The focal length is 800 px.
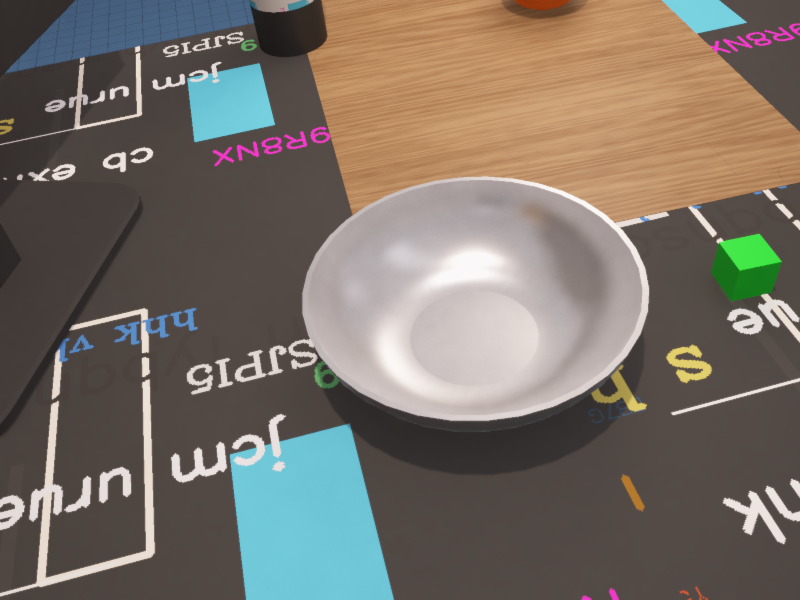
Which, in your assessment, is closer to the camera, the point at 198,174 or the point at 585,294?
the point at 585,294

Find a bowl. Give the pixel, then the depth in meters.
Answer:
[475,302], 0.451 meters

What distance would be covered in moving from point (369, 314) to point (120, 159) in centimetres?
26.9

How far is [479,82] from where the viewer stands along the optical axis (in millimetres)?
623

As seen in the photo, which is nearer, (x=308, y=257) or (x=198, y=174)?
(x=308, y=257)

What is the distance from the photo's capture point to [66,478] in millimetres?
399

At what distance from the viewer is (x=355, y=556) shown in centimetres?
35.5

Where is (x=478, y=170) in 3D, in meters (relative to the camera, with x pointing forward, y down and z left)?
(0.544, -0.088, -0.053)

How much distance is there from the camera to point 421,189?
0.46m

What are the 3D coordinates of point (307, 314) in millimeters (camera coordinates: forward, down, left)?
(399, 7, 46)

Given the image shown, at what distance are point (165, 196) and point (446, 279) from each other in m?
0.22

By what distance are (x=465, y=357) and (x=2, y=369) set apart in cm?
25.5

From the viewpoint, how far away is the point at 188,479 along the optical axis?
0.39 m

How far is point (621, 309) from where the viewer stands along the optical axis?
0.41 m

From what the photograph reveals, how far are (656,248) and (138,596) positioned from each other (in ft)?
1.10

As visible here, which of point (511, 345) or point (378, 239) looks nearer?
point (511, 345)

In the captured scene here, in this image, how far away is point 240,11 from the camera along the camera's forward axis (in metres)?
2.60

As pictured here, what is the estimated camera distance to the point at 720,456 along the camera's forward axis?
14.69 inches
